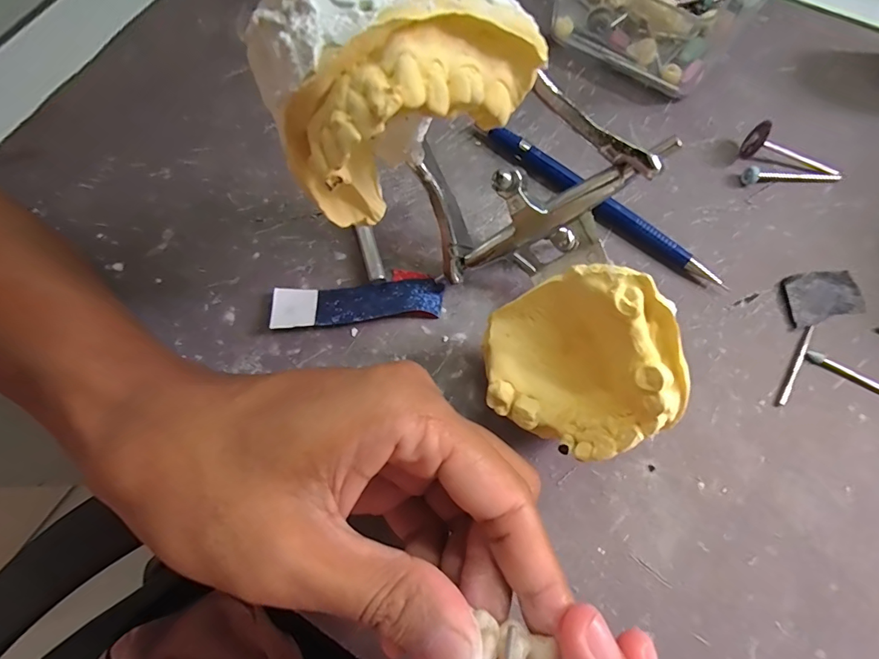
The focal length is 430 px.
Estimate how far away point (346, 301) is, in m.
0.186
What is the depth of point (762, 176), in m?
0.202
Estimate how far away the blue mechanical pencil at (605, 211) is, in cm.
20.1
